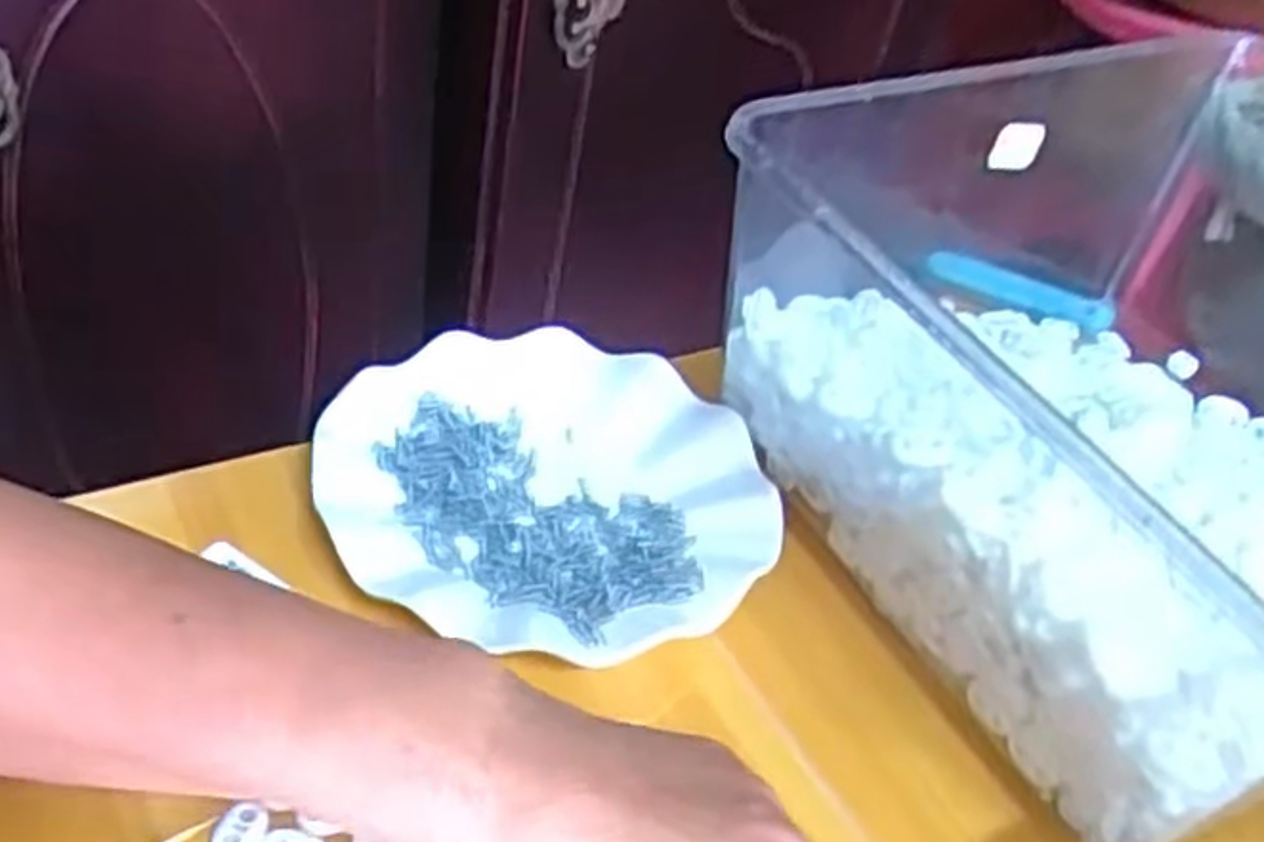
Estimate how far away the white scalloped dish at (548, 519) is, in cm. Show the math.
Edges: (309, 490), (779, 493)
Physical size ≈ 19.5 cm
Size in the image = √((779 - 309)² + (493 - 490)²) = 470 px
Focal length ≈ 1190 px
Depth = focal length × physical size / size in the image = 1190 × 19.5 / 470 = 49.4 cm
